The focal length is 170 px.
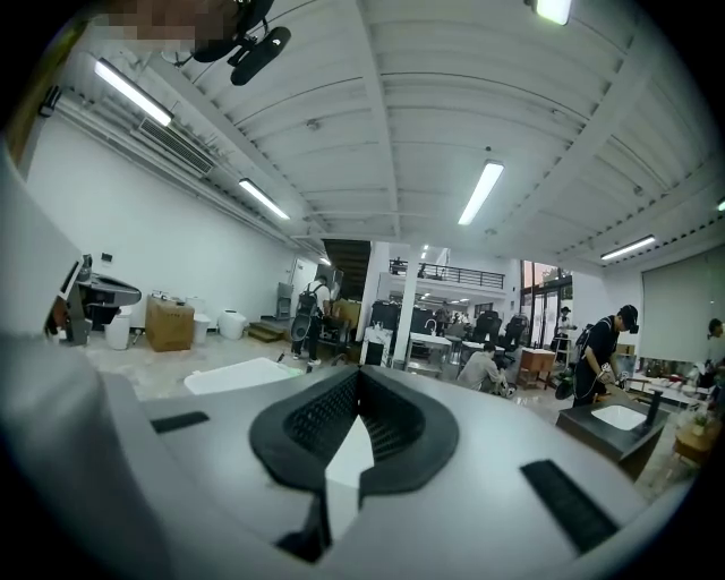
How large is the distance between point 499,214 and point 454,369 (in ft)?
8.699

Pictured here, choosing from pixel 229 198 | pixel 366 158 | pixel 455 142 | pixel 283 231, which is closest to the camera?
pixel 455 142

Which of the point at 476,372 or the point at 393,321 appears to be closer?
the point at 476,372

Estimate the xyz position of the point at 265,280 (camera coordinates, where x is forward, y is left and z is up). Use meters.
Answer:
(3.825, 2.379, 0.120)

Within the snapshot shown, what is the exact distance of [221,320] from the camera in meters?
2.786

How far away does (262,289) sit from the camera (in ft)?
12.330

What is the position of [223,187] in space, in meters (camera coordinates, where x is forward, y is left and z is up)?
(2.255, 2.451, 1.718)

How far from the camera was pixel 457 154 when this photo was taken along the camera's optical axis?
132.7cm

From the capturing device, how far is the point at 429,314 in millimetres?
2971

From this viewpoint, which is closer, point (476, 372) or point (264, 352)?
point (476, 372)

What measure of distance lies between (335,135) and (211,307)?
3521mm

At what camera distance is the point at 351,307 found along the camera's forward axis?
11.178ft

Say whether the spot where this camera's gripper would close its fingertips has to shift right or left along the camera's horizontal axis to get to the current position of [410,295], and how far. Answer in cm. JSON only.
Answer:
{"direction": "right", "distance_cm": 85.4}

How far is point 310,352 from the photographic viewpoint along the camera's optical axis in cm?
264.7

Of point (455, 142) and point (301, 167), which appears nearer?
point (455, 142)

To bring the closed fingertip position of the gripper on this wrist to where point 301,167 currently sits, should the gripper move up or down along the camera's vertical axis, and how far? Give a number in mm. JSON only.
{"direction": "up", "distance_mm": 1581}

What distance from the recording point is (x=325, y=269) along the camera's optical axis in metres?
3.715

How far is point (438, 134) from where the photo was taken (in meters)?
1.177

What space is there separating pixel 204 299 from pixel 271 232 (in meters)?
1.946

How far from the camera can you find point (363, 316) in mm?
3410

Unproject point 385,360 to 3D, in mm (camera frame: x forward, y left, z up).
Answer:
(2609, -357, -1218)

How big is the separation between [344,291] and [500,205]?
357.0 centimetres

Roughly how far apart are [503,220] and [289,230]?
4.124 metres

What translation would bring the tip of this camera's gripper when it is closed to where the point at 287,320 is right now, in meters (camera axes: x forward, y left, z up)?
(4.450, 2.156, -0.932)

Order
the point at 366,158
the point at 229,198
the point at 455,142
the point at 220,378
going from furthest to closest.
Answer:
the point at 229,198
the point at 366,158
the point at 455,142
the point at 220,378

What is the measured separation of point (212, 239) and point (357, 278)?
3.262 metres

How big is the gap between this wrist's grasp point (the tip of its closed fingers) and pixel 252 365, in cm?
137.5
